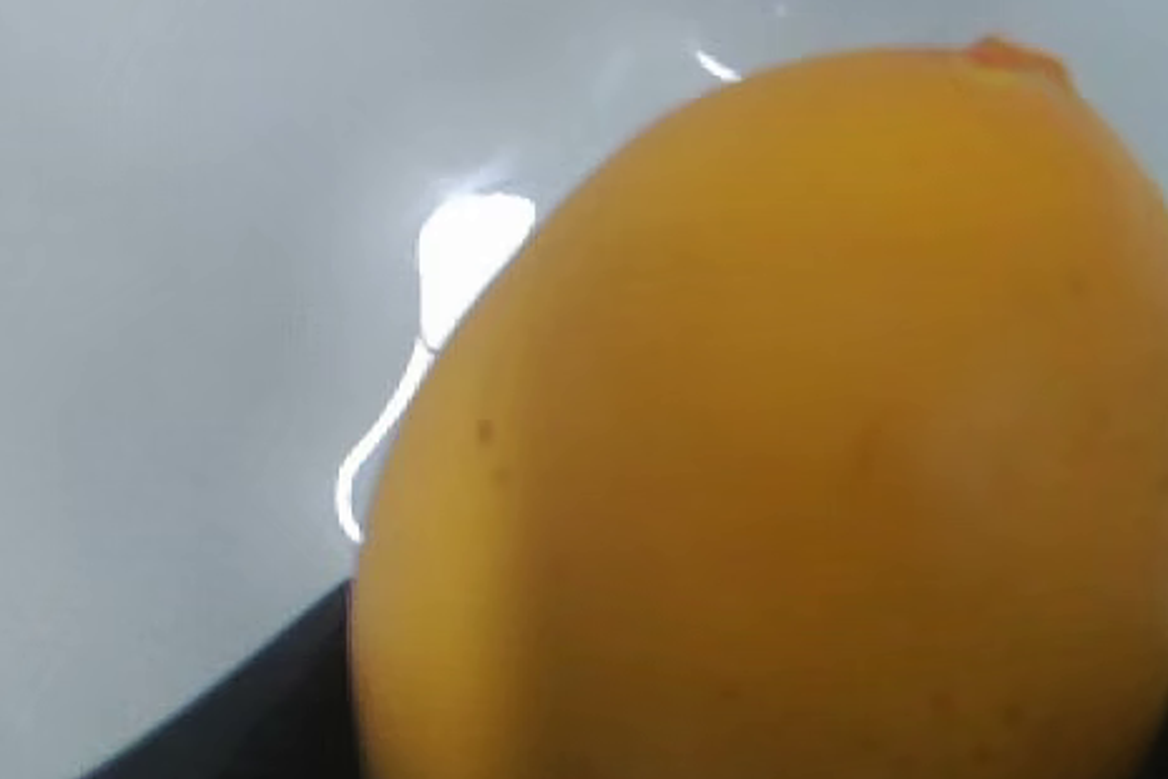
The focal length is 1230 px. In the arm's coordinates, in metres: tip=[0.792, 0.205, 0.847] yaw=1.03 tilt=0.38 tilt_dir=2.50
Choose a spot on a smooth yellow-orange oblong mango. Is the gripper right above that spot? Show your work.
Smooth yellow-orange oblong mango: at (787, 528)
Spot straight below the gripper: (749, 700)
Error right in the picture ≈ 0.000 m
Error up in the picture ≈ 0.023 m
Picture right, in the arm's axes = (cos(yaw), sin(yaw)) = (cos(1.03), sin(1.03)) = (0.515, 0.857)
Picture up, in the arm's axes = (-sin(yaw), cos(yaw)) = (-0.857, 0.515)
Move = error right × picture right + error up × picture up = 0.000 × (0.515, 0.857) + 0.023 × (-0.857, 0.515) = (-0.020, 0.012) m
Goal = tip + move = (0.792, 0.205) + (-0.020, 0.012) = (0.772, 0.217) m
Length of the move = √((-0.020)² + 0.012²) = 0.023 m
Lined up (within 0.02 m)? 0.023 ≥ 0.02, so no
